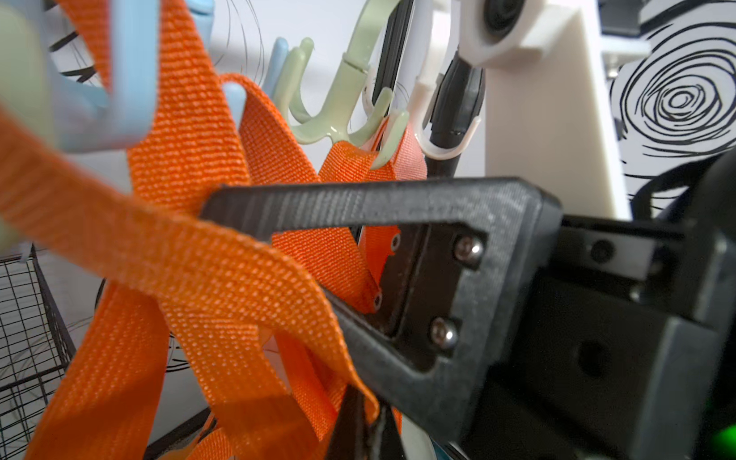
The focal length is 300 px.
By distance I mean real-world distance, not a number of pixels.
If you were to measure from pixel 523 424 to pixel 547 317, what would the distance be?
2.3cm

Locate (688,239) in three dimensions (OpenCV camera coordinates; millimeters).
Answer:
(65, 2, 62)

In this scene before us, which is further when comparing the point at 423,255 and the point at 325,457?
the point at 423,255

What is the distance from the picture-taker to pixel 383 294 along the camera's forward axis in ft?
0.328

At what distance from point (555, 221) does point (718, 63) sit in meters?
0.495

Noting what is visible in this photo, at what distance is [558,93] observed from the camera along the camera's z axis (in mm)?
89

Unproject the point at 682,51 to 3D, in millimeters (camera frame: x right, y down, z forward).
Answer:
(391, -209, 367)

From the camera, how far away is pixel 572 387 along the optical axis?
0.067 m

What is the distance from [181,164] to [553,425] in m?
0.096

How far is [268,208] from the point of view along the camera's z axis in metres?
0.067

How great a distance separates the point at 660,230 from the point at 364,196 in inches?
2.63

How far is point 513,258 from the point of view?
0.074 metres

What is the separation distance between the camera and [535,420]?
0.215 feet

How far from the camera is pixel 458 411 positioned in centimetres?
7.6

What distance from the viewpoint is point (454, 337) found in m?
0.075

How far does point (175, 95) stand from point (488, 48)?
0.297ft

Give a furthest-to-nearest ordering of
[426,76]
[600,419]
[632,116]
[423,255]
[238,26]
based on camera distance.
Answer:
[632,116]
[238,26]
[426,76]
[423,255]
[600,419]

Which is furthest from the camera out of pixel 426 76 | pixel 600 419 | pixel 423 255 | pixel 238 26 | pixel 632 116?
pixel 632 116

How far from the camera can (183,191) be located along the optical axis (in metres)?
0.069

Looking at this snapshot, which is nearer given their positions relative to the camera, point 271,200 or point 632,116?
point 271,200

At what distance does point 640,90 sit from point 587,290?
493mm

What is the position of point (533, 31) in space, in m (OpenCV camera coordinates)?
(0.046, -0.053, 0.083)

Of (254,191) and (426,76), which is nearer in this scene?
(254,191)
